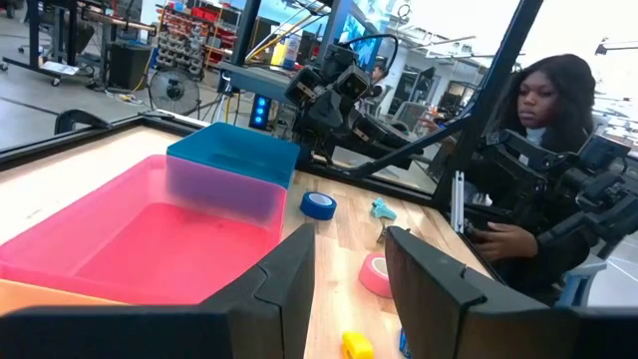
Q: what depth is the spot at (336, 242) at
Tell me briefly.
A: About 0.487 metres.
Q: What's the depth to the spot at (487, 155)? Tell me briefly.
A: It's 0.883 metres away.
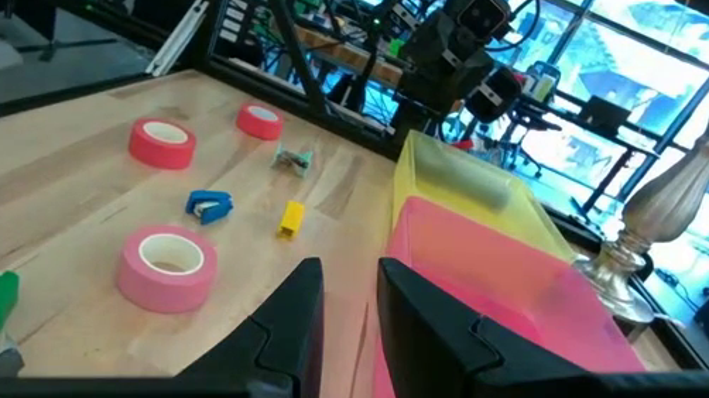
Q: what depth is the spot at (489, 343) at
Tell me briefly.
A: About 0.070 metres.
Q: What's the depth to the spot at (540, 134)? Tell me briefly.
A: It's 4.037 metres away.
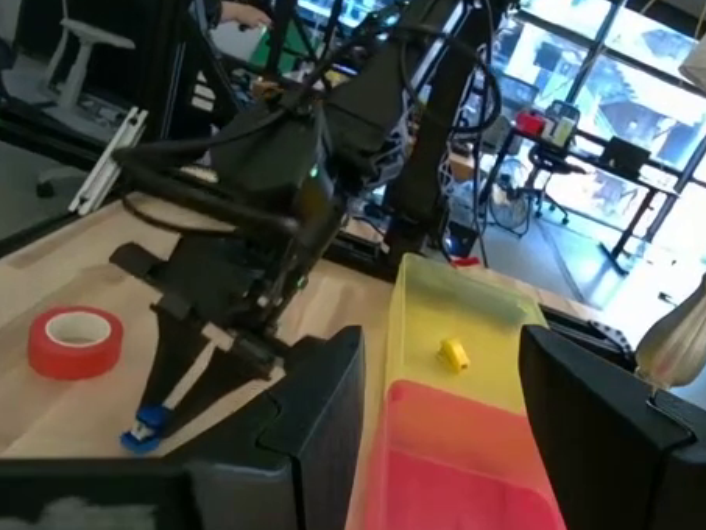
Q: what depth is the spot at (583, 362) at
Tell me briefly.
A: About 0.087 metres.
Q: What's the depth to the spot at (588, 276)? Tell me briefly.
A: It's 3.374 metres away.
